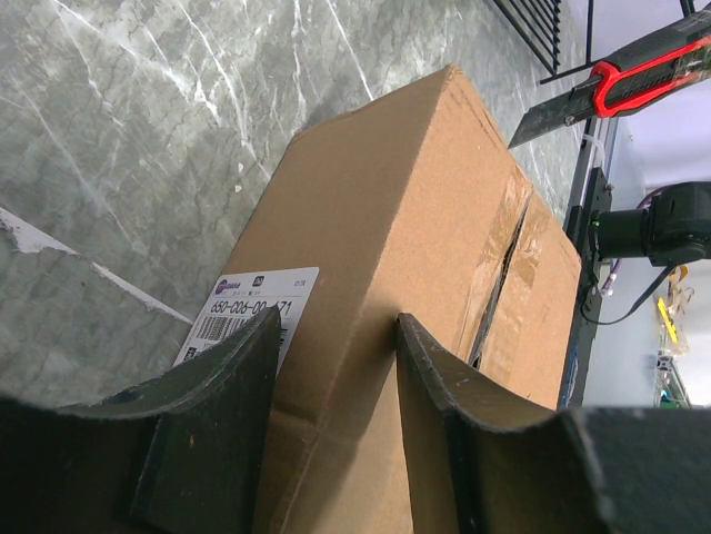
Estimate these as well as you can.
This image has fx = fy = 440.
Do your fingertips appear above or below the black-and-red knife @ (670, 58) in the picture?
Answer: In the picture, the fingertips are below the black-and-red knife @ (670, 58).
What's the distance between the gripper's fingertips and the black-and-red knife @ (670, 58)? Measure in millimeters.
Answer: The separation between the fingertips and the black-and-red knife @ (670, 58) measures 196 millimeters.
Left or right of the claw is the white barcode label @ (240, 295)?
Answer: The lateral correction needed for the white barcode label @ (240, 295) is to the left.
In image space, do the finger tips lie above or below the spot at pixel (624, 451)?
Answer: In the image, the finger tips are above the spot at pixel (624, 451).
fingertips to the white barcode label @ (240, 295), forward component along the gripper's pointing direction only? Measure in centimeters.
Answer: Measured along the approach axis, the fingertips are short of the white barcode label @ (240, 295) by 2.9 centimeters.
